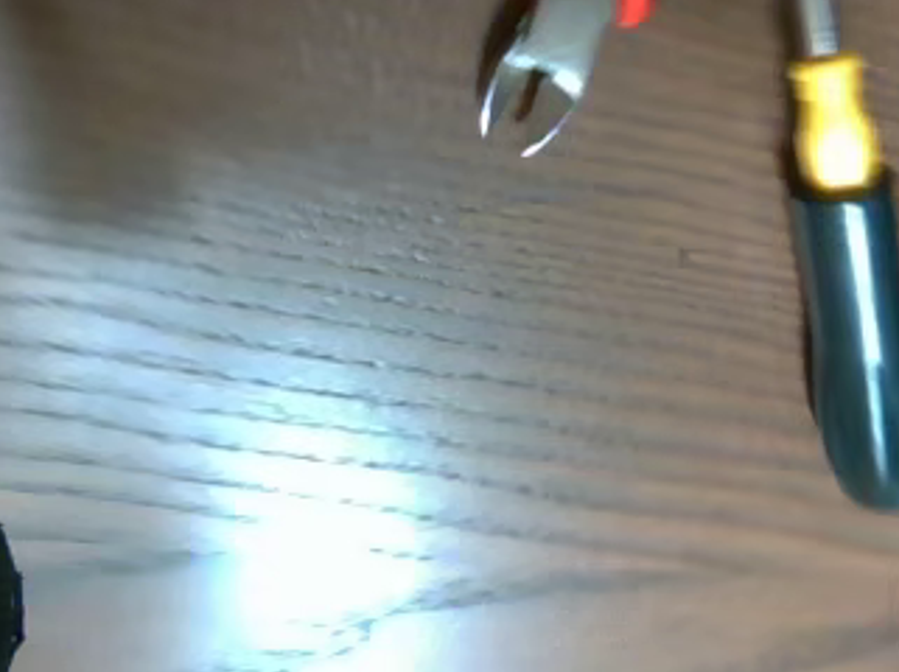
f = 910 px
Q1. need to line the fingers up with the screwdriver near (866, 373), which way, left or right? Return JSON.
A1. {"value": "right"}

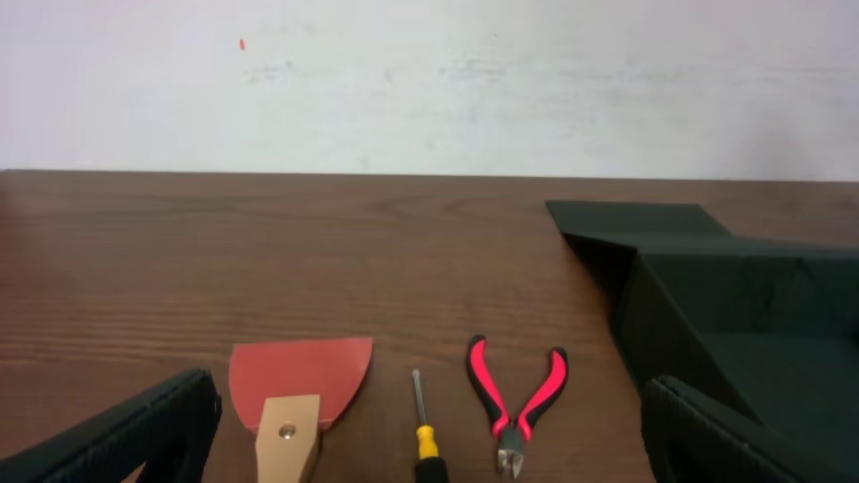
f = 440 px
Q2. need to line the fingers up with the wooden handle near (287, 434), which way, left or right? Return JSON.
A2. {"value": "left"}

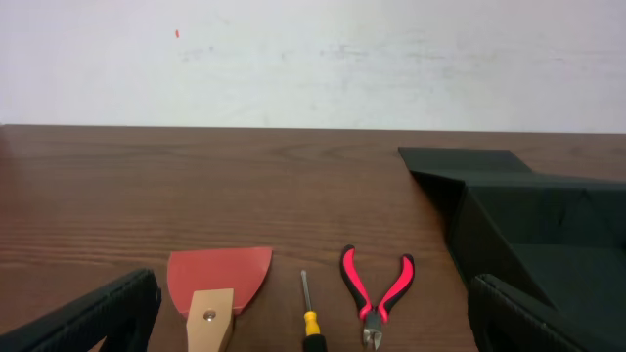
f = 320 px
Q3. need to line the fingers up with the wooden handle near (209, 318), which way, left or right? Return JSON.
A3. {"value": "left"}

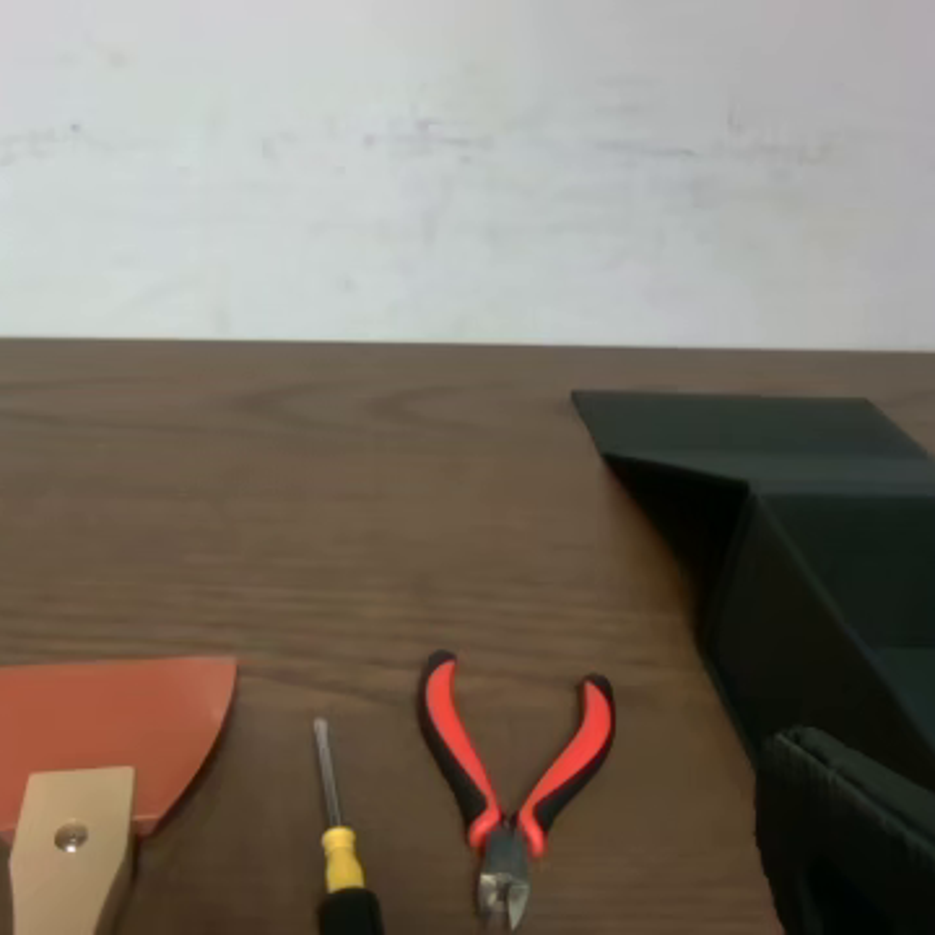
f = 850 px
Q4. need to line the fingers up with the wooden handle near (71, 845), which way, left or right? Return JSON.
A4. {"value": "left"}

